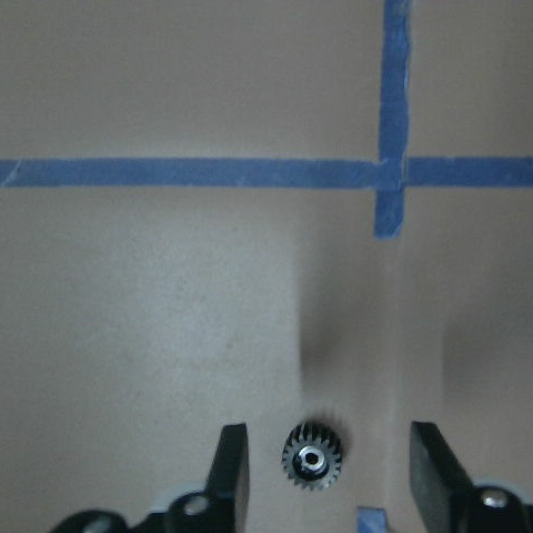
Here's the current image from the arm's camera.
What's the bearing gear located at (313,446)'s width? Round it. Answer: 2 cm
